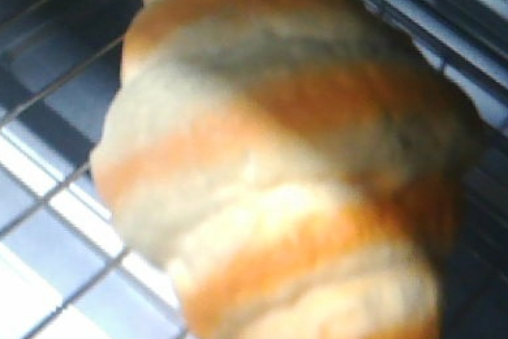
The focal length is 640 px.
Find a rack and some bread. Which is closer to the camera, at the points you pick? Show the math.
Rack: at (34, 266), depth ≈ 18.4 cm
Bread: at (284, 228), depth ≈ 12.7 cm
Comparison: 12.7 < 18.4
Closer: bread
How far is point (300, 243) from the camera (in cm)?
12.8
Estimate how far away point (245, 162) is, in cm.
12.6
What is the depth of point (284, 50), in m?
0.139
